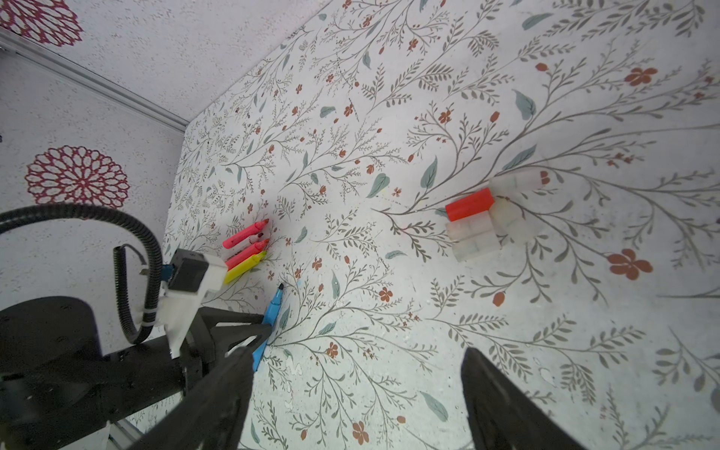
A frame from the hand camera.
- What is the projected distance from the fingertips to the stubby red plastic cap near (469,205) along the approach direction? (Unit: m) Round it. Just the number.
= 0.14
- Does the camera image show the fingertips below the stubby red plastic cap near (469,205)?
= yes
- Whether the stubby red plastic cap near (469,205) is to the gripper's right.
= yes
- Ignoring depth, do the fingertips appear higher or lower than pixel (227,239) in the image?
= lower
